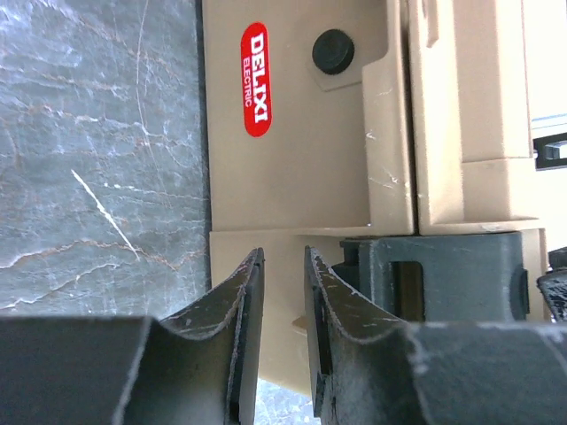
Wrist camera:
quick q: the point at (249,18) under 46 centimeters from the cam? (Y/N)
Y.

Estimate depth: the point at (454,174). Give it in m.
0.155 meters or so.

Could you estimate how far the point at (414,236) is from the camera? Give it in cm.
Its depth is about 14.2 centimeters.

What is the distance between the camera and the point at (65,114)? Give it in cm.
The point at (65,114) sits about 19.8 centimeters away.

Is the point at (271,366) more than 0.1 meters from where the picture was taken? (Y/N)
Y.

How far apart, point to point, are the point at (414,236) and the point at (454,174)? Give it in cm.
Best guess: 3.8 centimeters.

